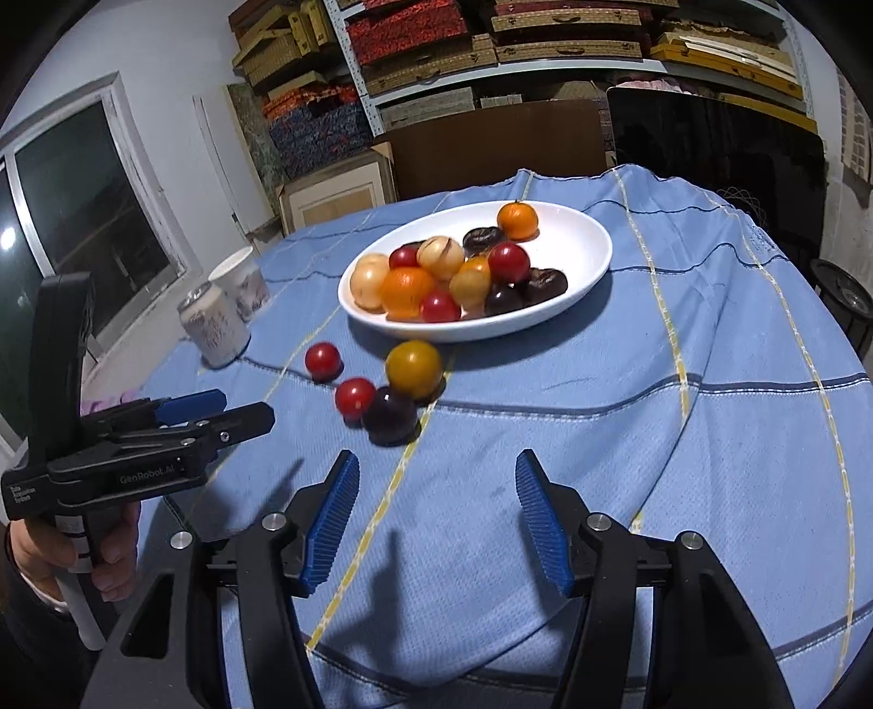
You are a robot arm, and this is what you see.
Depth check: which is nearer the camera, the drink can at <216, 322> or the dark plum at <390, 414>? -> the dark plum
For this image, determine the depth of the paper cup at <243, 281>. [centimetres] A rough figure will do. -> approx. 36 centimetres
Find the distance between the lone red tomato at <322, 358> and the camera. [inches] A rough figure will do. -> approx. 10 inches
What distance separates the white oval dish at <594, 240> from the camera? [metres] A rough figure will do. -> approx. 0.27 metres
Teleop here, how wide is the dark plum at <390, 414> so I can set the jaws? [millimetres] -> approx. 31 millimetres
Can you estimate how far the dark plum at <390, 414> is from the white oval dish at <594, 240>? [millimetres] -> approx. 237 millimetres
